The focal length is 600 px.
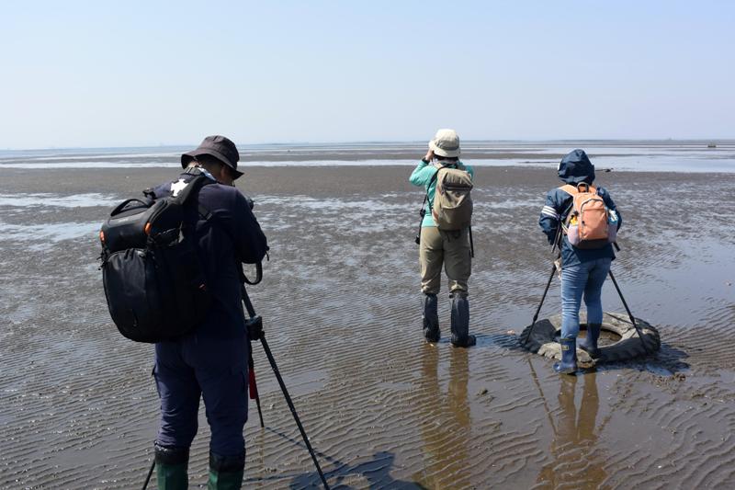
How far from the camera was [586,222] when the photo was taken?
5.60 metres

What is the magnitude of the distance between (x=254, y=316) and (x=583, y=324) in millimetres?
4953

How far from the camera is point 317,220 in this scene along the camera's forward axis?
675 inches

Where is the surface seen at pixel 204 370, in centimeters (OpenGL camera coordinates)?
(-87, -67, -318)

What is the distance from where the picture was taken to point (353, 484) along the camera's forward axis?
4.19 metres

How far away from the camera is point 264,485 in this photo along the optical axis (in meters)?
4.19

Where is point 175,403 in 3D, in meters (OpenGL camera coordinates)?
(-1.08, -0.88, -3.33)

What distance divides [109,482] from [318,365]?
103 inches

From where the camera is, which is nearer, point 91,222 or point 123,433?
point 123,433

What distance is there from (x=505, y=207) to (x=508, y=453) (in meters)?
15.6

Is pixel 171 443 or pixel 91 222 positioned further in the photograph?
pixel 91 222

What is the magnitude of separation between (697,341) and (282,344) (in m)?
4.90

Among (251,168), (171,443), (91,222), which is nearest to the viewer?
(171,443)

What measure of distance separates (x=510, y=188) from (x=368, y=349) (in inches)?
802

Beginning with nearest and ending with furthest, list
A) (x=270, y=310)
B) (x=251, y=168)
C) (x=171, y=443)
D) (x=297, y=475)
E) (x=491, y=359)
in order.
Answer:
1. (x=171, y=443)
2. (x=297, y=475)
3. (x=491, y=359)
4. (x=270, y=310)
5. (x=251, y=168)

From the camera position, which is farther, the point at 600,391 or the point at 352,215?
the point at 352,215

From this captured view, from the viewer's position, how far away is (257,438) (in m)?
4.82

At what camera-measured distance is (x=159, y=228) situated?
297 cm

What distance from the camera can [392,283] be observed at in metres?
10.0

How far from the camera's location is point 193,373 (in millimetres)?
3338

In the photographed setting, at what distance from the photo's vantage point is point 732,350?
6.66m

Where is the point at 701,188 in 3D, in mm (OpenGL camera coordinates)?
(13735, 2305, -24484)

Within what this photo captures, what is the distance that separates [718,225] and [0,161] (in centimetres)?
8037
